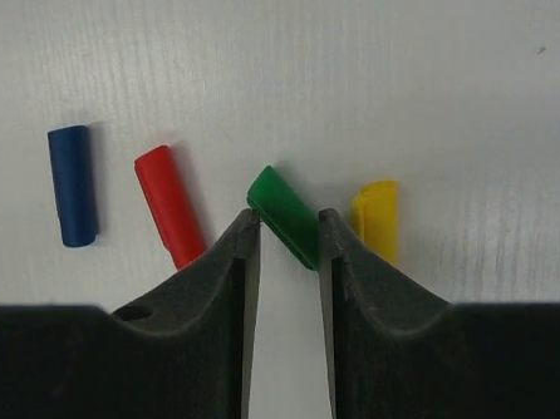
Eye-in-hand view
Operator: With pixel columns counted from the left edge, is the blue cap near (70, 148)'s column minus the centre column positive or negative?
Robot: negative
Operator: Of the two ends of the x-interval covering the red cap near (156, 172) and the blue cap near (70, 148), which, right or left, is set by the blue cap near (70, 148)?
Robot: left
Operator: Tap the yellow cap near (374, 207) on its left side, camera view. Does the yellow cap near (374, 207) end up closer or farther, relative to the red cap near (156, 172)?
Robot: farther
